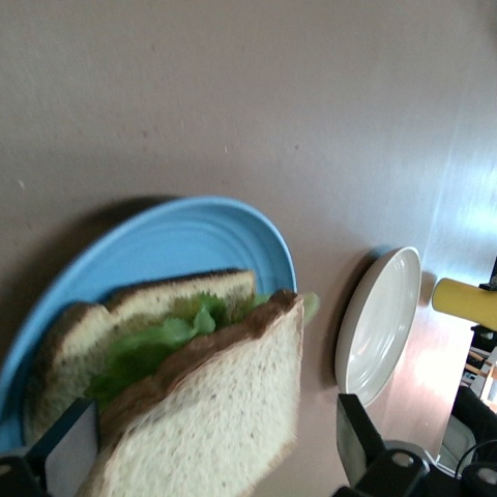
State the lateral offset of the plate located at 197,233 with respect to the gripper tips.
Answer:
Left: 17 millimetres
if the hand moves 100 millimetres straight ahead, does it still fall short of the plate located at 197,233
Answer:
No
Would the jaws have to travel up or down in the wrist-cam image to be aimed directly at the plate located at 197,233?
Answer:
Up
